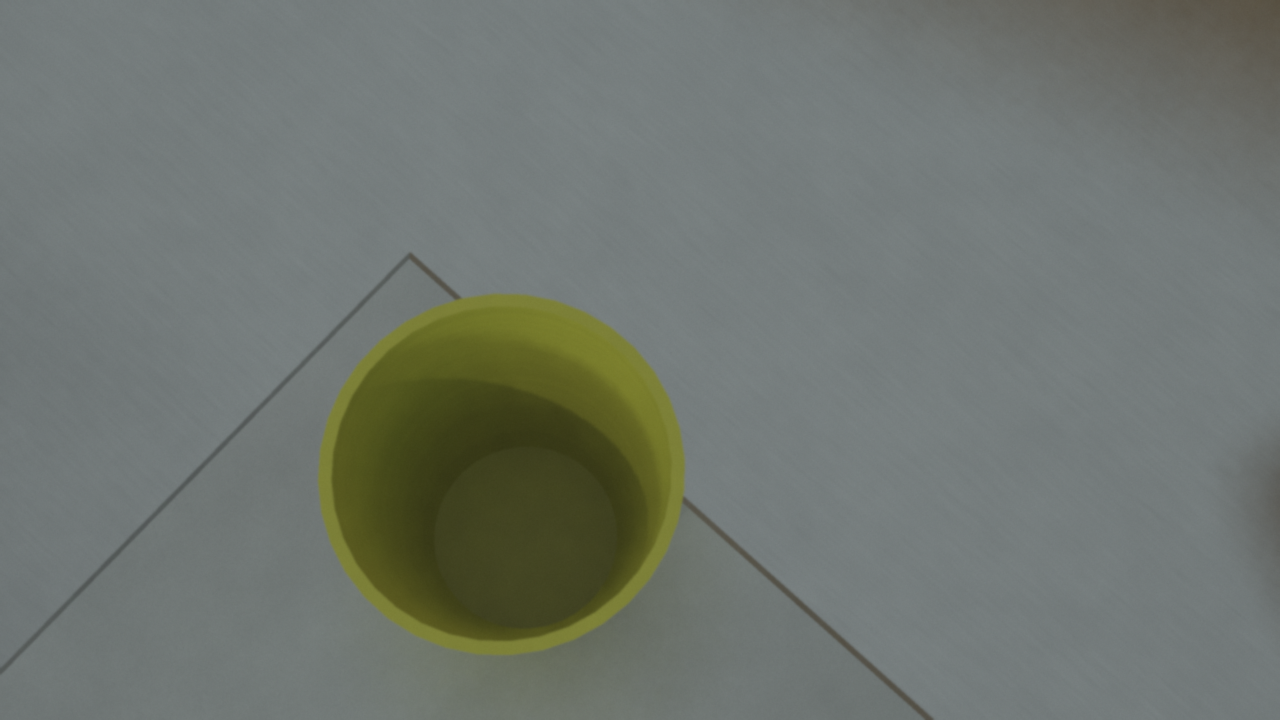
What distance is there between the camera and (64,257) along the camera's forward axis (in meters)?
1.413

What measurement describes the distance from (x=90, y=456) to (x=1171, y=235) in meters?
0.875

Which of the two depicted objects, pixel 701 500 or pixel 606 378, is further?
pixel 701 500

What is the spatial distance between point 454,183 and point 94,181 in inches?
11.42

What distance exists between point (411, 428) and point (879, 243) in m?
1.021

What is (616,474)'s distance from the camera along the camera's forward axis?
47.0cm

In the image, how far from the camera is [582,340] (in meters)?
0.408

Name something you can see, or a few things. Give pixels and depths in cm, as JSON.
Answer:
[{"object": "cup", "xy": [501, 474], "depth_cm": 49.5}]

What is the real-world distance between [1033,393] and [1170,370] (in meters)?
0.111

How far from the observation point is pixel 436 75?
1.454 metres

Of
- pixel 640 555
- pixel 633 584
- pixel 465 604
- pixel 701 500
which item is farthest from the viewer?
pixel 701 500

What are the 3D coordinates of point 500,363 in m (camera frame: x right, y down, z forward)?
(-0.034, 0.001, 0.434)

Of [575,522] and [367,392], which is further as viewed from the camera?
[575,522]

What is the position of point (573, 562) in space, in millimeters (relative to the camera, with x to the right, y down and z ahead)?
(-18, 56, 489)

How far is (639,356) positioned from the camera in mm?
397

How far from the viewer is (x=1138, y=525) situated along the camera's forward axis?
1372 millimetres

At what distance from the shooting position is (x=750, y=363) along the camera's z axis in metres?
1.399

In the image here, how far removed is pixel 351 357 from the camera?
19.95 inches
